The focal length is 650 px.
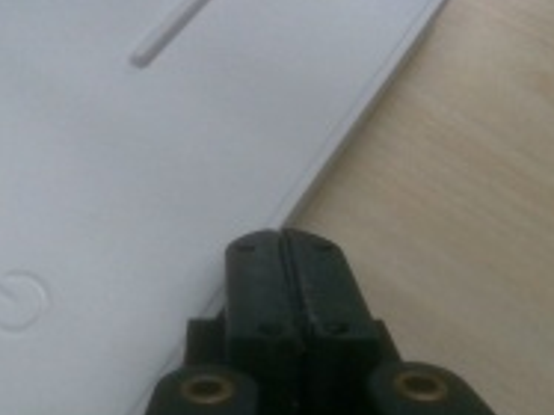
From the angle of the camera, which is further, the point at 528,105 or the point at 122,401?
the point at 528,105

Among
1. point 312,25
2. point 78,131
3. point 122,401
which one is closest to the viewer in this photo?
point 122,401

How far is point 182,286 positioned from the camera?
0.10 m

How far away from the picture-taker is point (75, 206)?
105 mm

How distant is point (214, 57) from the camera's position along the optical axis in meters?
0.13

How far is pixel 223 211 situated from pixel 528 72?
0.09 m

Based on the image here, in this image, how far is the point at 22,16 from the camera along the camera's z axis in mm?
131

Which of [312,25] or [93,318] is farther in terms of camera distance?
[312,25]

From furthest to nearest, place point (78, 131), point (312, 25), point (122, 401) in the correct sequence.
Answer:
point (312, 25) > point (78, 131) > point (122, 401)

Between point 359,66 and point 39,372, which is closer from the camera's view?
point 39,372

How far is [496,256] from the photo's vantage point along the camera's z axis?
0.421 ft

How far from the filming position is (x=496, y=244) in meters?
0.13

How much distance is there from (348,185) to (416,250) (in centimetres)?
2.1

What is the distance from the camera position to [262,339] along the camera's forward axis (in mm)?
74

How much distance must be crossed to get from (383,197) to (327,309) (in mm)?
55

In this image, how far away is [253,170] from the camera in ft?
0.37

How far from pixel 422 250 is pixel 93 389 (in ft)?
0.22

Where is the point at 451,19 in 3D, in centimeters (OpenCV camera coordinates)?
(4.0, -4.3, 15.6)

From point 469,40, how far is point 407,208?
1.92 inches

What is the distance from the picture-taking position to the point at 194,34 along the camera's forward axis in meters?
0.13

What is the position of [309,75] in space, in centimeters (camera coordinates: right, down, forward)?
(0.6, -2.6, 13.0)

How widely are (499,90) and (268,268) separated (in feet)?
0.28

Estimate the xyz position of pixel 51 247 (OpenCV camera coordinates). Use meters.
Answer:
(-0.036, 0.006, 0.099)
